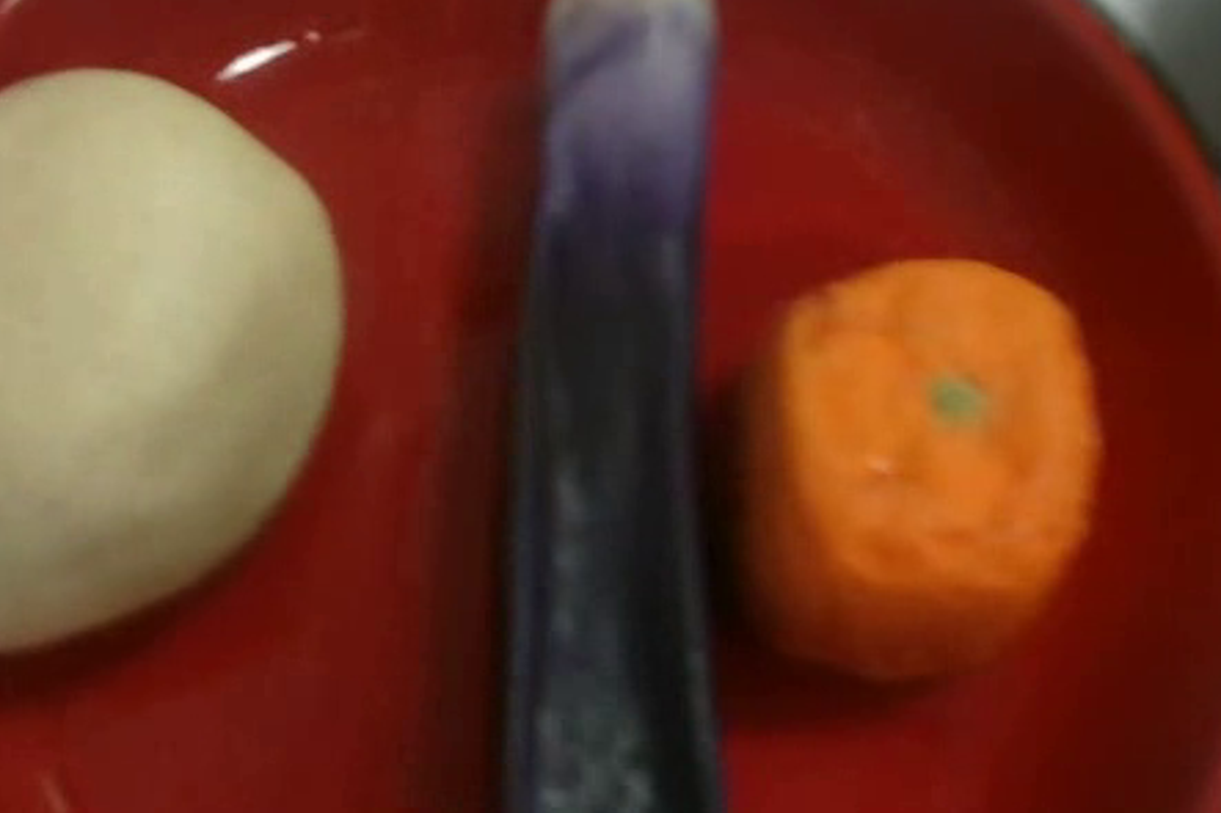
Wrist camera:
<question>Distance between the purple eggplant at (613, 588) and the pale potato at (81, 354) please</question>
<answer>Approximately 3.3 inches</answer>
<question>Give your best guess for how wide the orange is.</question>
<answer>Approximately 2.1 inches</answer>
<question>depth of the orange</question>
<answer>Approximately 9.5 inches</answer>
